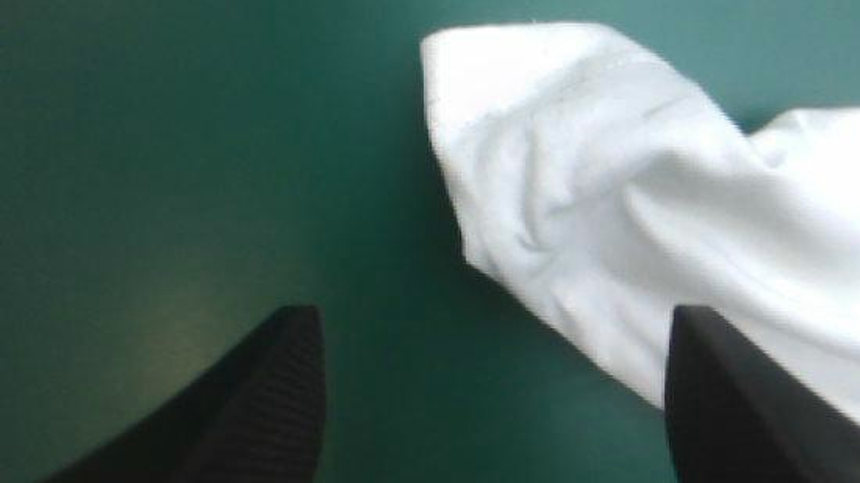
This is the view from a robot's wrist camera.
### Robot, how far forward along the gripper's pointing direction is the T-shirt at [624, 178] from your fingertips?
That'd be 6.2 cm.

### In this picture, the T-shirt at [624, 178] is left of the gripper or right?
Pretty sure it's right.

